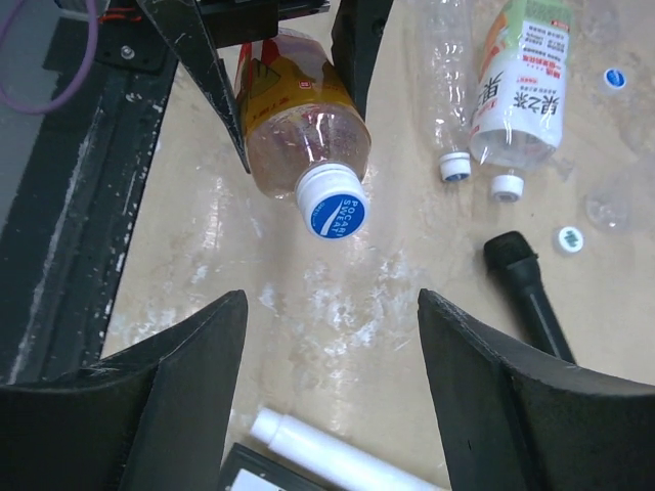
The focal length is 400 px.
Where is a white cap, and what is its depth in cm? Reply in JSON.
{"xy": [331, 198], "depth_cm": 17.2}
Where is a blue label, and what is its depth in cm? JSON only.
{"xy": [338, 217], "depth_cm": 17.8}
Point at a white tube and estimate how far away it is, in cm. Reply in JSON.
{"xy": [349, 467], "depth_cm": 33.4}
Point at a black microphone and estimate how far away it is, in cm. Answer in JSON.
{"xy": [510, 260], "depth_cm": 38.3}
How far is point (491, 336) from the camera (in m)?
0.098
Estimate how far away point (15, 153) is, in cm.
38.9
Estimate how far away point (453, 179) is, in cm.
42.8
